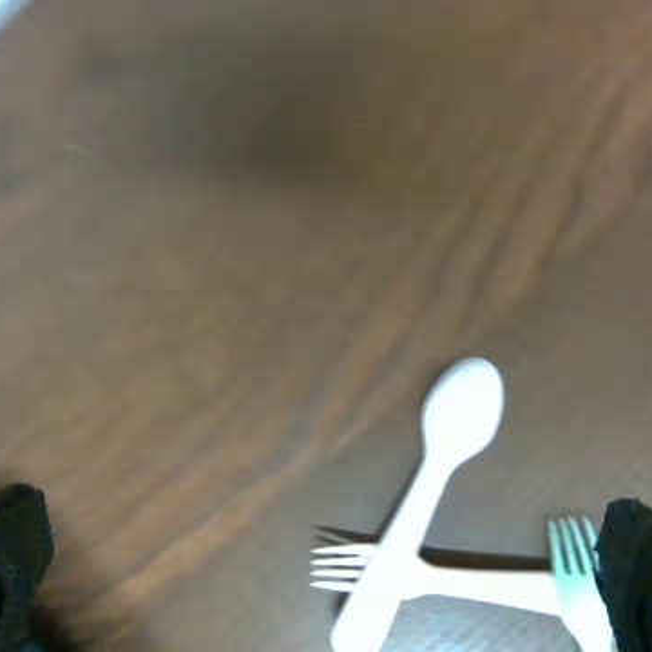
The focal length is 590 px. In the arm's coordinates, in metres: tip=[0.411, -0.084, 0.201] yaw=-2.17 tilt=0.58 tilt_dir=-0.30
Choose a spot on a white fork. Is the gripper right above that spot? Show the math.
White fork: at (518, 589)
Spot straight below the gripper: (399, 441)
Offset right in the picture ~ 0.057 m
Offset up in the picture ~ -0.070 m
Picture right, in the arm's axes = (cos(yaw), sin(yaw)) = (cos(-2.17), sin(-2.17)) = (-0.564, -0.826)
Picture up, in the arm's axes = (-sin(yaw), cos(yaw)) = (0.826, -0.564)
Move = offset right * picture right + offset up * picture up = 0.057 * (-0.564, -0.826) + (-0.070) * (0.826, -0.564) = (-0.090, -0.008) m
Target = tip + move = (0.411, -0.084) + (-0.090, -0.008) = (0.321, -0.092) m
Length of the move = sqrt((-0.090)**2 + (-0.008)**2) = 0.090 m
Lined up (within 0.02 m)? 0.090 >= 0.02, so no
